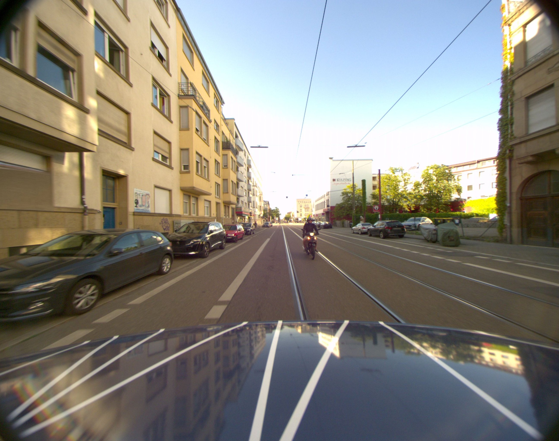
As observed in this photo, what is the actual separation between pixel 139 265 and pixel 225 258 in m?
4.48

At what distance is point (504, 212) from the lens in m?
11.0

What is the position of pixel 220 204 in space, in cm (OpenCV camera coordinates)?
(-725, -225, 2385)

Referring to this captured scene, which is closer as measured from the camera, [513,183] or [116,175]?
[116,175]

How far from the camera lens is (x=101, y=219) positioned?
817 centimetres

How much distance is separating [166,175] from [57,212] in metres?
6.84

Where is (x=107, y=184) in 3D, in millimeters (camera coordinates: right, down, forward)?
(-8225, -1800, 9344)

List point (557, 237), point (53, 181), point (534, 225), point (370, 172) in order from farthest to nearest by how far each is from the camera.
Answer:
1. point (370, 172)
2. point (534, 225)
3. point (557, 237)
4. point (53, 181)

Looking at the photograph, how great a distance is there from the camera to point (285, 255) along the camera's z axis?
31.2 feet

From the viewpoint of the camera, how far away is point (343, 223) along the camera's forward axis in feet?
134

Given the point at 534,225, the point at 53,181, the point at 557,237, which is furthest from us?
the point at 534,225

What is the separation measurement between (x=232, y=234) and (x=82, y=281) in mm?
11363

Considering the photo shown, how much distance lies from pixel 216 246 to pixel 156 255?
4867 mm

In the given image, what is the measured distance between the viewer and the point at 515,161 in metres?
9.96

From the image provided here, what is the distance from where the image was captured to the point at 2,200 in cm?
562

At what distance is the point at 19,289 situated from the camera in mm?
2916

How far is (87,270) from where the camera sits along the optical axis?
3.65m

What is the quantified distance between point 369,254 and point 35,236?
12253mm

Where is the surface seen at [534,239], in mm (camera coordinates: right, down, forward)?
(12950, 840, 10011)

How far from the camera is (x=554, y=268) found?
257 inches

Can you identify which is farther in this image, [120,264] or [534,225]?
[534,225]

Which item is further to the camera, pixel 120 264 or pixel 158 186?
pixel 158 186

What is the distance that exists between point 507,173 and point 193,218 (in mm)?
20762
